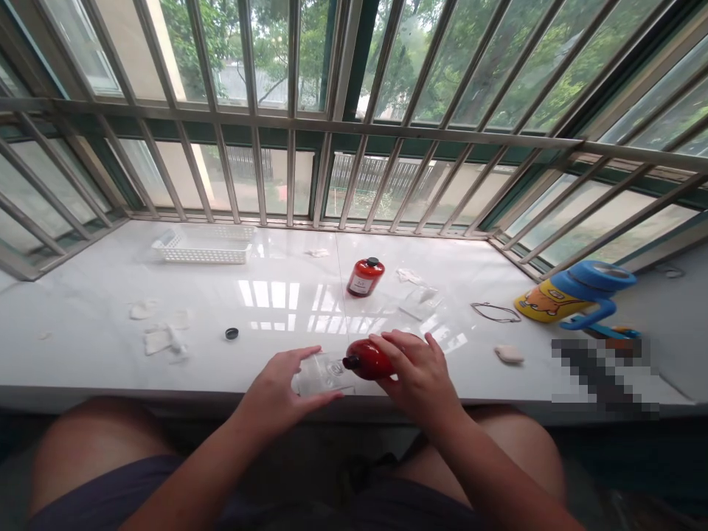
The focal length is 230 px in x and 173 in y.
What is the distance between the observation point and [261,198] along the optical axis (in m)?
0.719

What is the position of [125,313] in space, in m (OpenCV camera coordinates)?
(-0.506, 0.143, 0.427)

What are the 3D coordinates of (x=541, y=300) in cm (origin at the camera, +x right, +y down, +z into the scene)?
(44.1, 10.9, 64.2)

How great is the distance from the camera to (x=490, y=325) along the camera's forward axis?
3.840ft

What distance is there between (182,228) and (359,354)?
71.4 centimetres

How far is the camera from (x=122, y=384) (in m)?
0.343

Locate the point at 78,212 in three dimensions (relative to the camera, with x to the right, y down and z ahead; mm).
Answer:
(-1795, -454, 1182)

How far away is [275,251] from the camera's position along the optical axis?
0.913m

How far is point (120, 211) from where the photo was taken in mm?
681

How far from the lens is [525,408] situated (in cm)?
62.9

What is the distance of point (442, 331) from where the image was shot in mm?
1335

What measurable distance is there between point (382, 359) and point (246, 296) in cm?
106.8

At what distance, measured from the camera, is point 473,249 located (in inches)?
38.44

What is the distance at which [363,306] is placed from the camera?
23.71 inches
